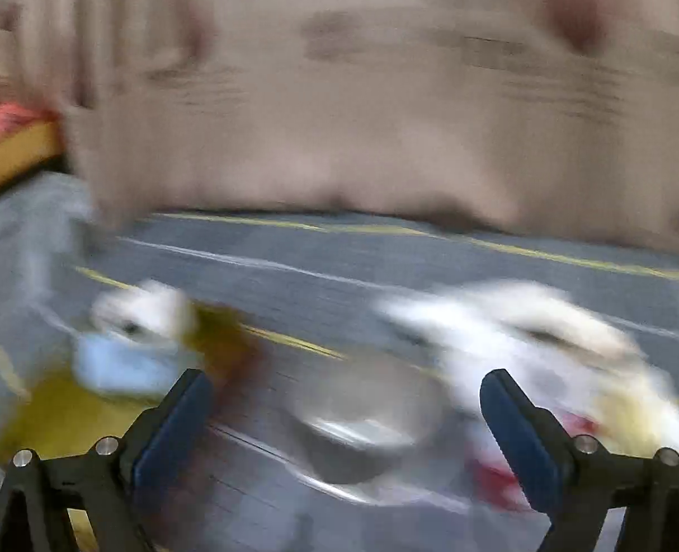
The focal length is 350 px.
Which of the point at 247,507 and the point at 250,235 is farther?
the point at 250,235

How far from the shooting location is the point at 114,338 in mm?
244

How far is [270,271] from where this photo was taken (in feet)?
1.382

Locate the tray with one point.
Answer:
[69,416]

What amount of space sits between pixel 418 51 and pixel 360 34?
3.15 inches

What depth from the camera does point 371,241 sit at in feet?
1.486

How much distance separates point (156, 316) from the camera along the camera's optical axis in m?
0.270

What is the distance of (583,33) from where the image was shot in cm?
22.2

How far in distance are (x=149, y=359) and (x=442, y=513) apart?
10.18 inches

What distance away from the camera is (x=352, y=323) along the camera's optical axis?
337 millimetres

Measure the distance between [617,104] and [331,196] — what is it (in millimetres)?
417

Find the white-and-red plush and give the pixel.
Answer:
(544, 343)

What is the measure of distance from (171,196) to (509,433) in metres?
0.705

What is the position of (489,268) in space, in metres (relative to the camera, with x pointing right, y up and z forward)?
(0.180, 0.009, 0.386)

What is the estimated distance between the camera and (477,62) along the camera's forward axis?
1.118 ft

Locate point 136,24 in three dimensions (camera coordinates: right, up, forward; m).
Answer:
(-0.382, 0.465, 0.428)

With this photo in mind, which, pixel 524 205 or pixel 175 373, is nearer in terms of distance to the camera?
pixel 175 373

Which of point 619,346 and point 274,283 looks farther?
point 274,283

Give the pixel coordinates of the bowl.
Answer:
(371,421)

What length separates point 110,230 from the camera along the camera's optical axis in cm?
64.1
